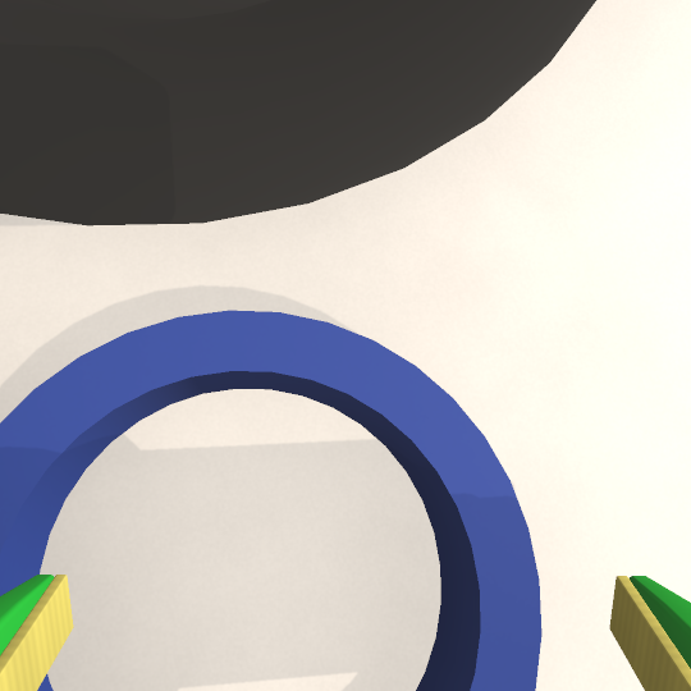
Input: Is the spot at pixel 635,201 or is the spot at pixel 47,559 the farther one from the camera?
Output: the spot at pixel 635,201
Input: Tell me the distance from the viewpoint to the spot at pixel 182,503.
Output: 12.9 centimeters
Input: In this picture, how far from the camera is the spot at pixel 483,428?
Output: 13.9 centimeters
